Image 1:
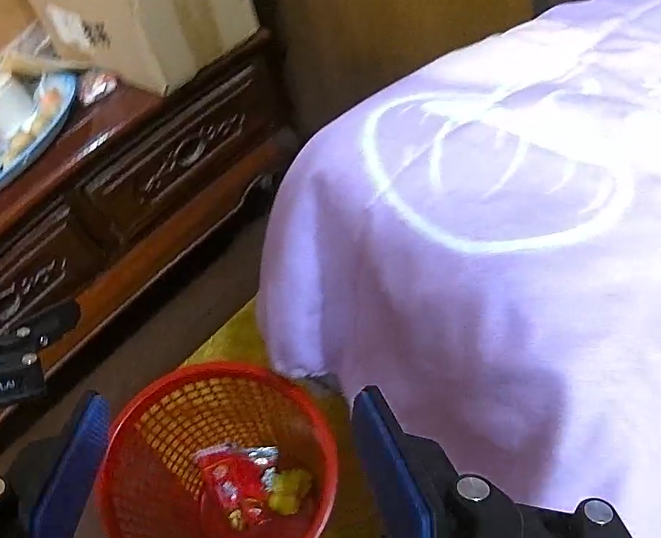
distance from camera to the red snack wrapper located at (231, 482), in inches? 18.6
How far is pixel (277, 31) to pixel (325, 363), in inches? 22.9
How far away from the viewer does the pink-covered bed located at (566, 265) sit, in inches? 7.8
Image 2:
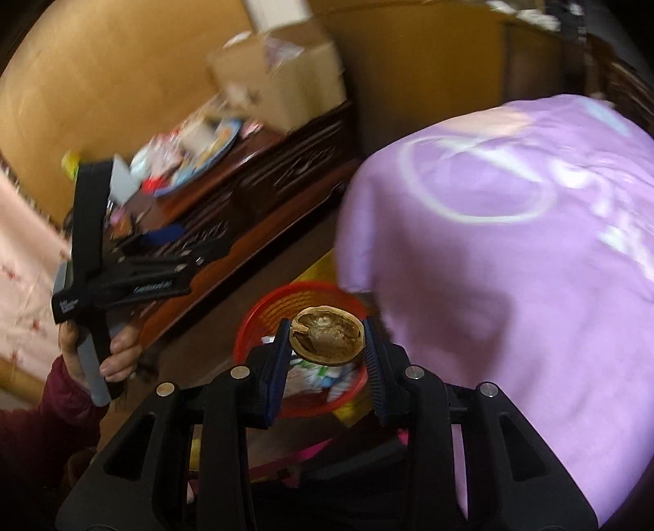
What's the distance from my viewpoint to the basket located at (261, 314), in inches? 15.9
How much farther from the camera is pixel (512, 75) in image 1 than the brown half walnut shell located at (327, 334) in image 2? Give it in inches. 6.6
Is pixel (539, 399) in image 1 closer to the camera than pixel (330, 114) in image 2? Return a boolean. True
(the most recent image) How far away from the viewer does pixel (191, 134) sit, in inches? 22.2
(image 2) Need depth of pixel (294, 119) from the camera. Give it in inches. 20.4
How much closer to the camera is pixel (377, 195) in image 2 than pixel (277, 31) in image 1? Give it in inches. 16.6
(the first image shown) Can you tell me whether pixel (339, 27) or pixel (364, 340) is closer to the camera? pixel (364, 340)
